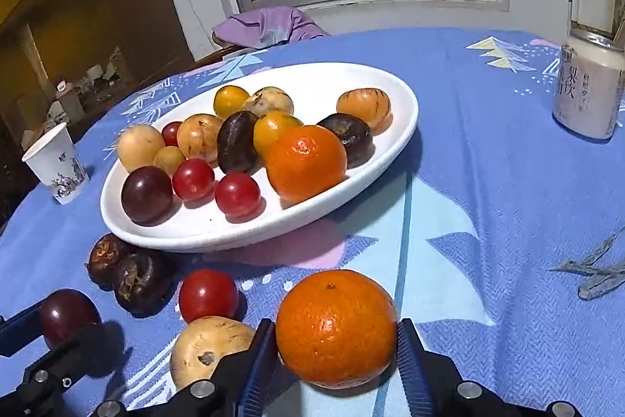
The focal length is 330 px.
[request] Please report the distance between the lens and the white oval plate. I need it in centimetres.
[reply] 29.8 centimetres
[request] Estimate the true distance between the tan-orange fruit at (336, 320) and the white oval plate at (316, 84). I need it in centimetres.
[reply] 26.6 centimetres
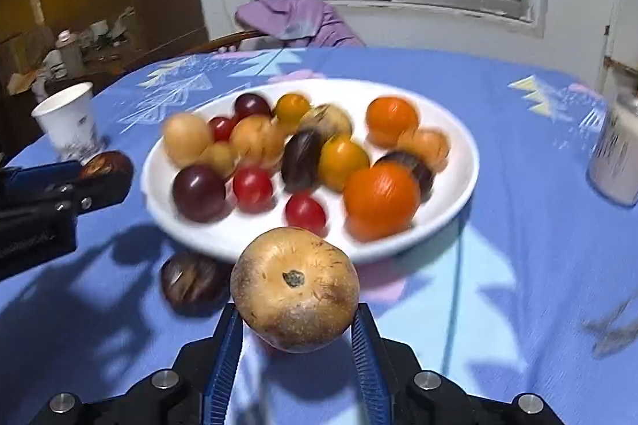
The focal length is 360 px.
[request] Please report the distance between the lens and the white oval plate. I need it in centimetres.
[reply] 34.9 centimetres
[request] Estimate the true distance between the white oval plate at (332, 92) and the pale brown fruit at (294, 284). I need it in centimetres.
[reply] 28.7 centimetres
